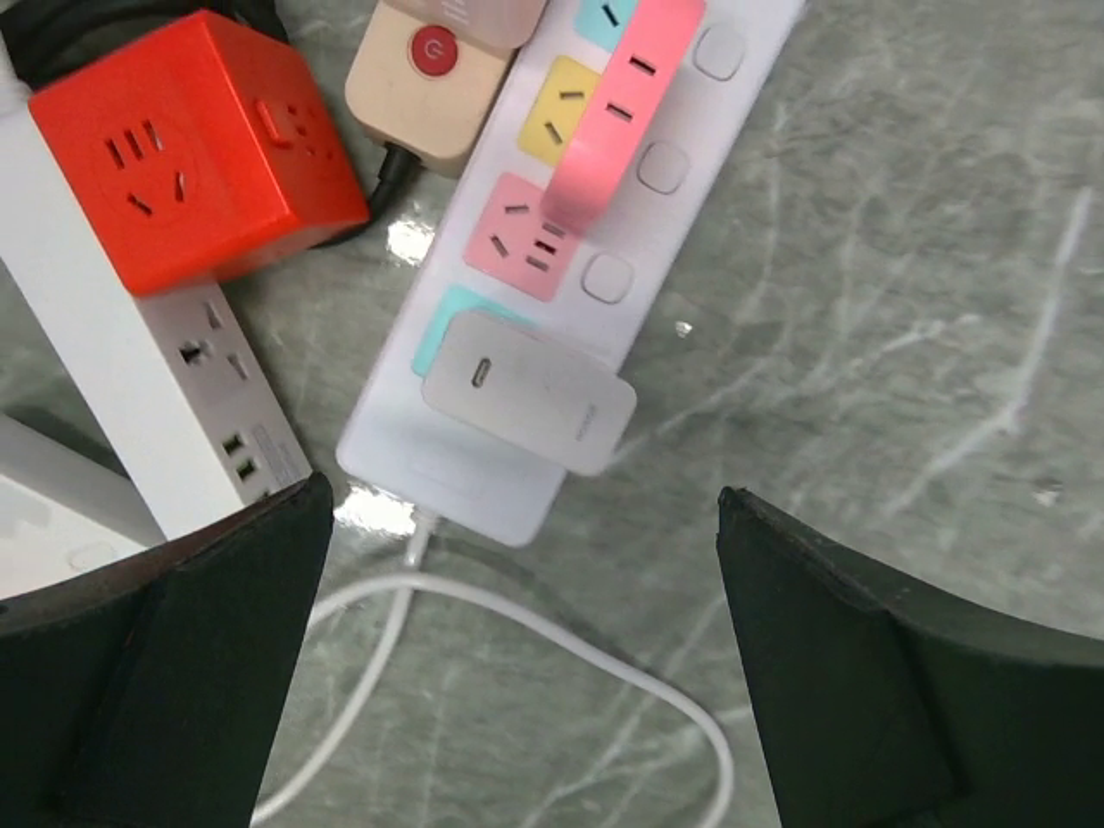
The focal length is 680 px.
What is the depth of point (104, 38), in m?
0.213
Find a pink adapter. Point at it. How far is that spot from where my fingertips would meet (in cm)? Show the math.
Where the fingertips would meet: pixel (522, 498), depth ≈ 14.9 cm
Pink adapter: pixel (633, 85), depth ≈ 17.1 cm
Forward = object depth − fingertip depth = 17.1 − 14.9 = 2.2 cm
Right of the fingertips ≈ 2.7 cm
Down from the fingertips ≈ -10.2 cm
Distance = √(forward² + right² + down²) = √(2.2² + 2.7² + (-10.2)²) = 10.8 cm
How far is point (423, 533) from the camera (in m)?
0.269
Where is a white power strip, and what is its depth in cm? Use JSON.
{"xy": [485, 483], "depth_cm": 24.4}
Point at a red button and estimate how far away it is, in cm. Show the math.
Location: (435, 50)
Edge pixels: (411, 51), (457, 51)
Apparent size = 457 − 411 = 46 px
Actual size ≈ 1.5 cm
Distance from the camera = focal length × actual size / apparent size = 680 × 1.5 / 46 = 22.2 cm
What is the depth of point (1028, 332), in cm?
27.8
